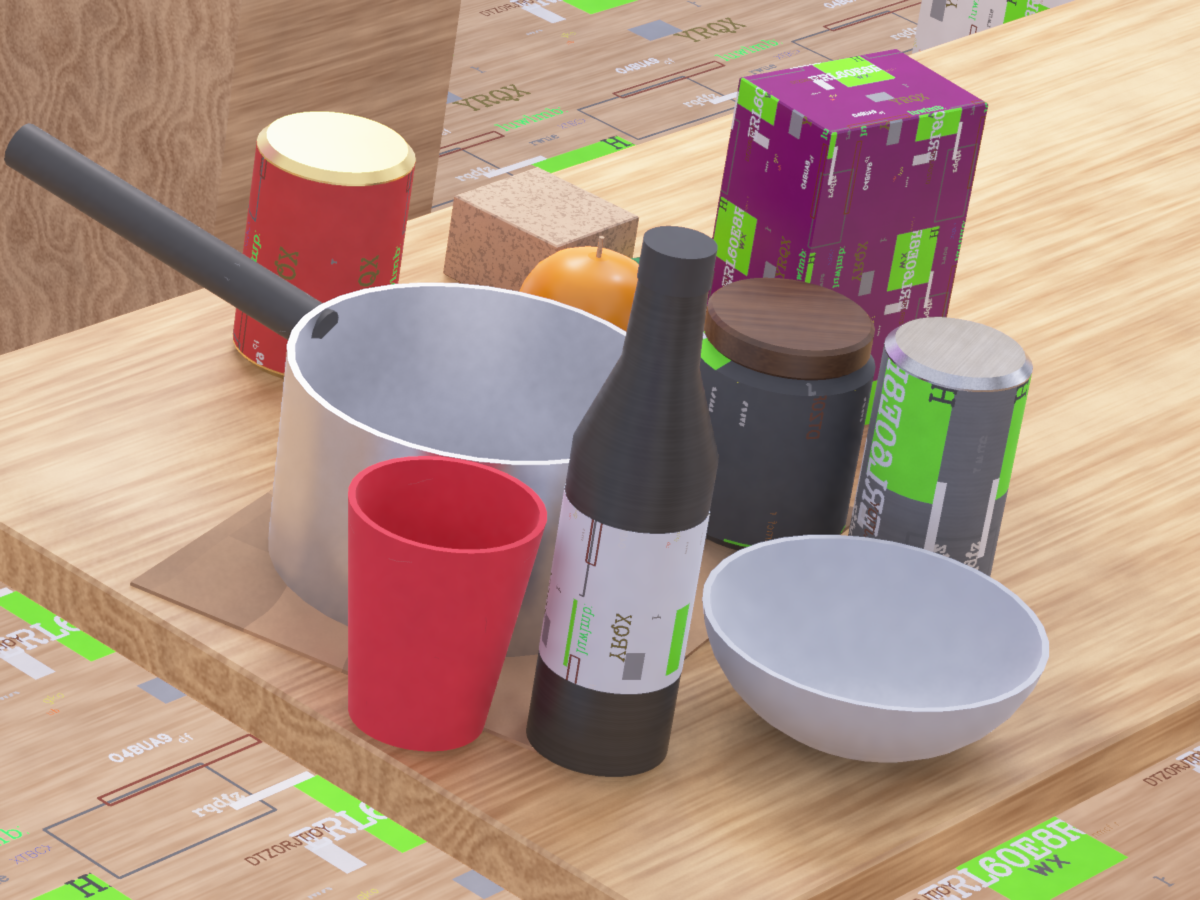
In terms of depth, which comes first from the camera: the point at <174, 744> or the jar at <784, 407>? jar at <784, 407>
How far does the jar at <784, 407> sit from the box at <851, 184>? Use m. Number only. 0.14
How far is it from the point at <336, 469> over to the cup at <434, 595>? Use m. Number only. 0.12
How far back from the lens is the cup at <434, 595>? Use m. Number only. 2.06
Measure the point at <443, 650> to the point at <726, 421>, straight line. Use m. Number only. 0.25
Determine the distance from the point at <596, 863> to the point at <174, 744>. Use m. Number only. 1.35
What is the true 3D distance from the point at <483, 677> to the point at <528, 318>? Use m. Number only. 0.24
How much distance separates the camera from the point at <528, 318>? Use m. Number only. 2.29
